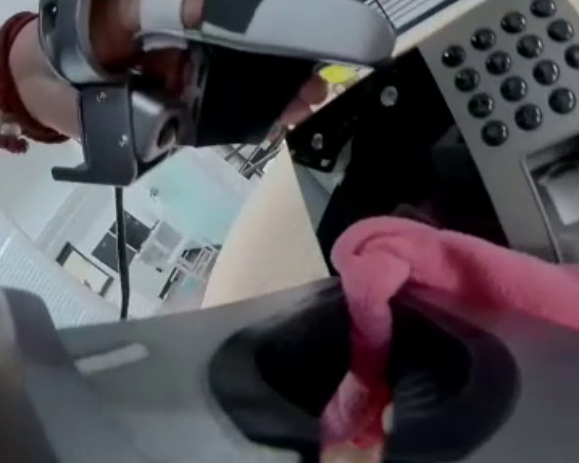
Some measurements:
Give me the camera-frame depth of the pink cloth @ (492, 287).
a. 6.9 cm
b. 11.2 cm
a. 6.9 cm
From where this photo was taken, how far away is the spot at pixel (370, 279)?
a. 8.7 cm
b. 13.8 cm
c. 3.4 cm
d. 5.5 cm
a. 8.7 cm
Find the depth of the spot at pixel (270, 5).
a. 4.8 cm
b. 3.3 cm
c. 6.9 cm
c. 6.9 cm
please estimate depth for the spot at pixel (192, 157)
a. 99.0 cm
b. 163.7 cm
b. 163.7 cm
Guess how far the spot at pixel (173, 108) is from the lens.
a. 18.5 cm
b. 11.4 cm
b. 11.4 cm
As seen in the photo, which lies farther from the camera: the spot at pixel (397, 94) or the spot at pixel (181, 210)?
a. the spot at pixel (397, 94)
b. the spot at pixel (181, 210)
b. the spot at pixel (181, 210)
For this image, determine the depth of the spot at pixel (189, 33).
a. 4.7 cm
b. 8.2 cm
b. 8.2 cm
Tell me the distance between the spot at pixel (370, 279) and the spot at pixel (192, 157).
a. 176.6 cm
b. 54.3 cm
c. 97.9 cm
a. 176.6 cm
